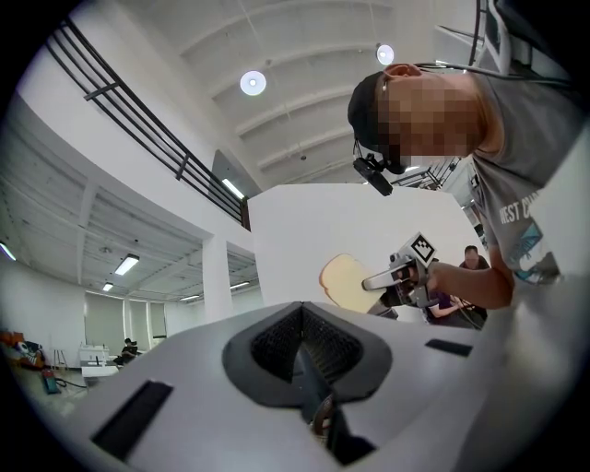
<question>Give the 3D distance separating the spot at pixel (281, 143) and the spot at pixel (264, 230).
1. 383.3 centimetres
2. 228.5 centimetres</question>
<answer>1. 383.3 centimetres</answer>
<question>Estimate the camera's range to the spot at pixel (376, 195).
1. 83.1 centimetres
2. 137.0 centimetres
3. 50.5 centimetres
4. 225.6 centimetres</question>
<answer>4. 225.6 centimetres</answer>
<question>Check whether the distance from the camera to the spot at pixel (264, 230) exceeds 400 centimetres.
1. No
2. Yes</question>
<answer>1. No</answer>
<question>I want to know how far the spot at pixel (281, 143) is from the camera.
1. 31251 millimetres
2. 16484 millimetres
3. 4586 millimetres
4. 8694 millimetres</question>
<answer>3. 4586 millimetres</answer>
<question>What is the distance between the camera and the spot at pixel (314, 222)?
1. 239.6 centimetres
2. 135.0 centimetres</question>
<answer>1. 239.6 centimetres</answer>
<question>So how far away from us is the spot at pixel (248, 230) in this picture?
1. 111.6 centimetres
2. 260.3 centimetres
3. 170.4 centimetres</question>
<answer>2. 260.3 centimetres</answer>
